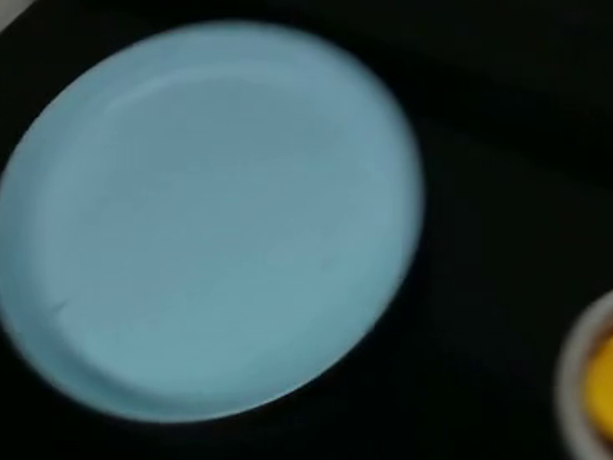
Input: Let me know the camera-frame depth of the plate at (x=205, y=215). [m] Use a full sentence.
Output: The plate at (x=205, y=215) has a depth from the camera of 0.443 meters.
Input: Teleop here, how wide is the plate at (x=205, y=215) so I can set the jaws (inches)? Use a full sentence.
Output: The width across the plate at (x=205, y=215) works out to 7.5 inches.
